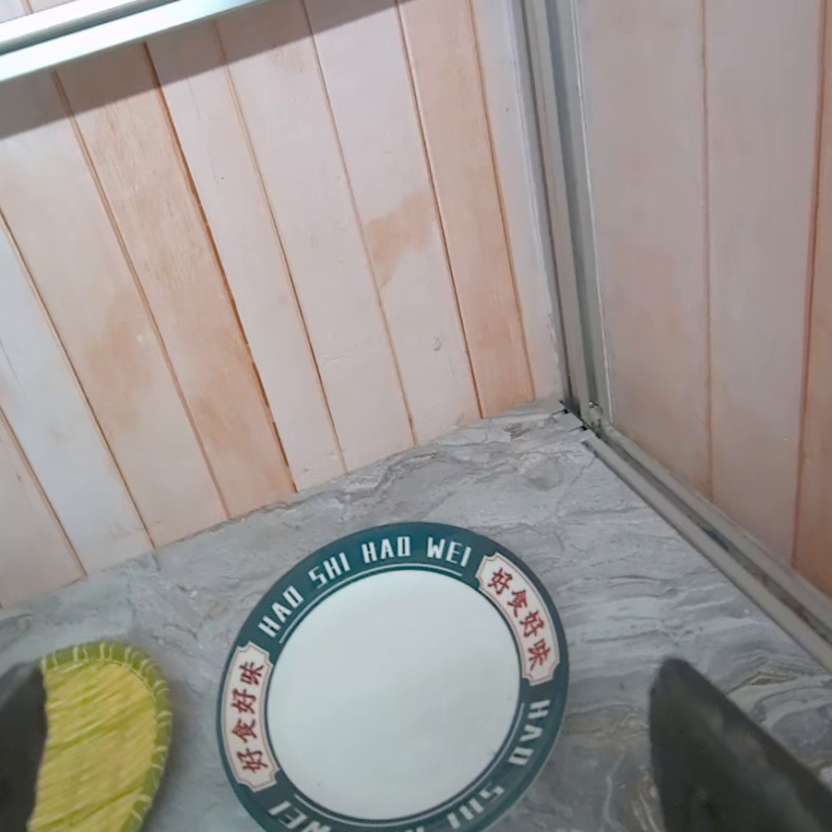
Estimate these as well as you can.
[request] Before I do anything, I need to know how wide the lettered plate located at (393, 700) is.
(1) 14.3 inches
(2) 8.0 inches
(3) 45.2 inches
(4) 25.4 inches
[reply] (2) 8.0 inches
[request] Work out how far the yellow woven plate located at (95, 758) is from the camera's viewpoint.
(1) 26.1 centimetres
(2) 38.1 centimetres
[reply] (2) 38.1 centimetres
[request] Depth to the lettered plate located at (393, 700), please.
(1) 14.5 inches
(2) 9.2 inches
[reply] (1) 14.5 inches
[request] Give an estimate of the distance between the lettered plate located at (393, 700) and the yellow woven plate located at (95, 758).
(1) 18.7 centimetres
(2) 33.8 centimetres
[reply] (1) 18.7 centimetres
